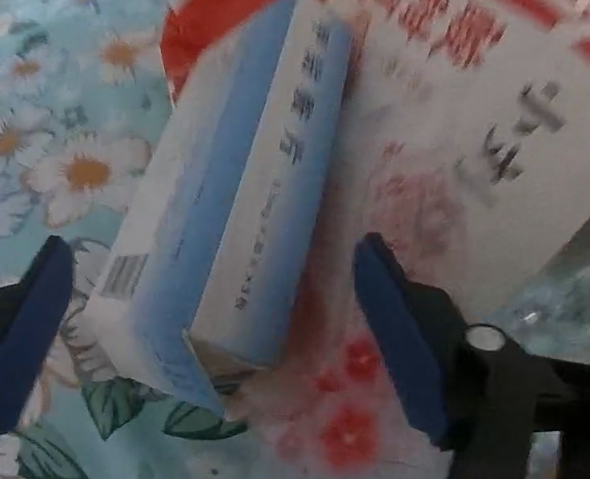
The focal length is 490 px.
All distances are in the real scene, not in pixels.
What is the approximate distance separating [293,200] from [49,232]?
0.12m

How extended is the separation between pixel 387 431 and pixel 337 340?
0.121 feet

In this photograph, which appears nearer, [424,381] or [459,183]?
[424,381]

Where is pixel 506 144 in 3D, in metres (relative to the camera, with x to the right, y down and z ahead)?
(0.062, -0.024, 0.133)

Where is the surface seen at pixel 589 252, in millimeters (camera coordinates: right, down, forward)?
(128, 13, 187)

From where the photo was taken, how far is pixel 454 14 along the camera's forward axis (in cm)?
15.1

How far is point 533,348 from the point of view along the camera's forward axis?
0.551 ft

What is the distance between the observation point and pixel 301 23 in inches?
6.28

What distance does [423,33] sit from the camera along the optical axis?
0.519ft

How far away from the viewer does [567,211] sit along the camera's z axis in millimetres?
120

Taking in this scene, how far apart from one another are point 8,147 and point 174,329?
185 mm

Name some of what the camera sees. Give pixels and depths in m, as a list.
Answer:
- floral tablecloth (22, 132): 0.244 m

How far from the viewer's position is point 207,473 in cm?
15.0

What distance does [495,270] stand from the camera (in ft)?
0.43

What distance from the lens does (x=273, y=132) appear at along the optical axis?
145 mm

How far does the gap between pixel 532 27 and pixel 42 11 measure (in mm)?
364

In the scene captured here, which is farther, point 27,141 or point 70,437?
point 27,141
